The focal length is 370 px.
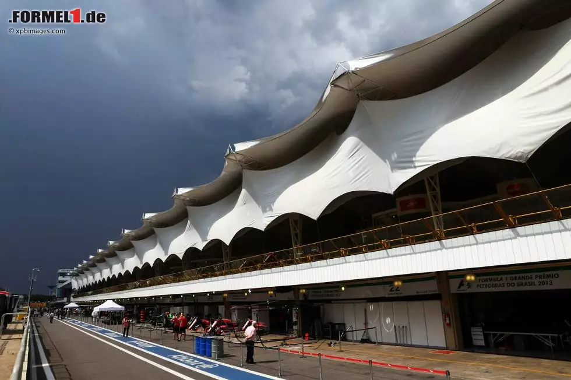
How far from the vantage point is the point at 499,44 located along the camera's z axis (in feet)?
57.0

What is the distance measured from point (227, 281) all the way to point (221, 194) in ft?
41.1

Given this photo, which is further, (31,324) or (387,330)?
(31,324)

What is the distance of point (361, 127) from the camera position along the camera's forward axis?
19.7m

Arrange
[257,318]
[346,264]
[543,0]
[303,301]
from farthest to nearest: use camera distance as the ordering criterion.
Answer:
1. [257,318]
2. [303,301]
3. [346,264]
4. [543,0]

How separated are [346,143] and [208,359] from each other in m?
13.1

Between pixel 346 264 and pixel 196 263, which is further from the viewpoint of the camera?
pixel 196 263

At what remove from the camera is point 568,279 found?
46.9 feet

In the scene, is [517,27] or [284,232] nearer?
[517,27]

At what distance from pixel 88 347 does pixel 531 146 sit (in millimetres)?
26791

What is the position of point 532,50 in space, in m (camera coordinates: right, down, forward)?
(9.59, -5.41, 14.51)

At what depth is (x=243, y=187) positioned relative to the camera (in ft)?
98.0

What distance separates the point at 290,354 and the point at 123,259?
58.0 metres

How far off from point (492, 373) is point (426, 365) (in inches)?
97.1

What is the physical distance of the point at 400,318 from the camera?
20.9m

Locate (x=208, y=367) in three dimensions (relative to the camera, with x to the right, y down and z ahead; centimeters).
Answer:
(-330, 758, 1600)

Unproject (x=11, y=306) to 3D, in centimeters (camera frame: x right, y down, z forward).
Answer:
(-4468, 1898, 6112)

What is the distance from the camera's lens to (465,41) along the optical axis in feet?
56.5

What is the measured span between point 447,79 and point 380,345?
15.1 m

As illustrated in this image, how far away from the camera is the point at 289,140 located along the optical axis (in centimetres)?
2734

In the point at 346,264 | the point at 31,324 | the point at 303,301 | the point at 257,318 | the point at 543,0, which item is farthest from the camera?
the point at 31,324

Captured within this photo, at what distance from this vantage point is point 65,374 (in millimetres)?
15008

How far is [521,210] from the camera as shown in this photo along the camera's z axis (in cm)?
1298
